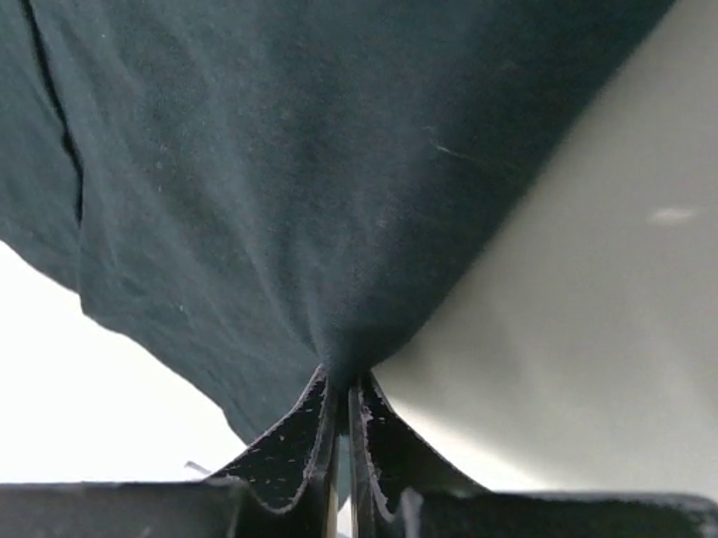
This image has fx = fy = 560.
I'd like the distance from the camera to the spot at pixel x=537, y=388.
0.106 m
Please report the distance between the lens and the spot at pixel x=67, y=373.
0.450 m
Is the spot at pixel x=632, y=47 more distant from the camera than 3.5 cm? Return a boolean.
True
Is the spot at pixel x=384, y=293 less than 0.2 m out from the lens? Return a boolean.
True
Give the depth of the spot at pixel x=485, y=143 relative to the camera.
0.079 m
